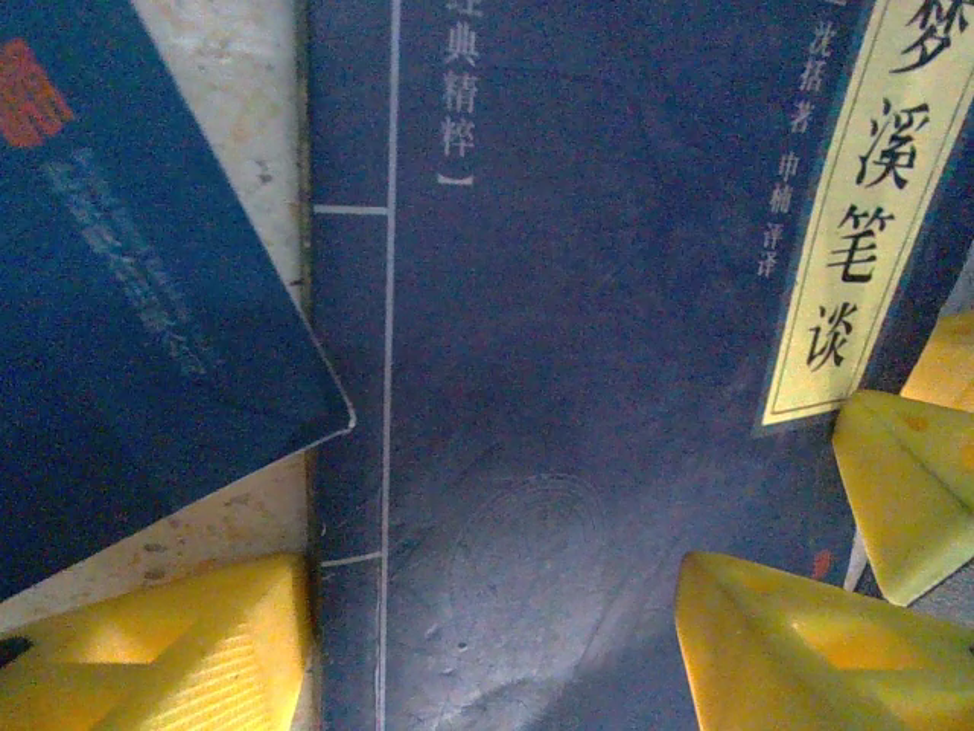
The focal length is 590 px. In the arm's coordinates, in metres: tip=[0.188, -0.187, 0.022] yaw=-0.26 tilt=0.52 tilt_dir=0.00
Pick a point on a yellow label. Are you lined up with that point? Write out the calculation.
Yellow label: pixel (910, 84)
Going straight down, the gripper lands at: (481, 566)
Gap right in the image ≈ 0.078 m
Gap up in the image ≈ 0.075 m
Image right, in the arm's axes = (cos(yaw), sin(yaw)) = (cos(-0.26), sin(-0.26)) = (0.966, -0.257)
Image up, in the arm's axes = (-sin(yaw), cos(yaw)) = (0.257, 0.966)
Move = gap right * image right + gap up * image up = 0.078 * (0.966, -0.257) + 0.075 * (0.257, 0.966) = (0.095, 0.052) m
New position = tip + move = (0.188, -0.187) + (0.095, 0.052) = (0.283, -0.135) m
Distance to move = sqrt(0.095^2 + 0.052^2) = 0.108 m
Lined up (within 0.02 m)? 0.108 >= 0.02, so no
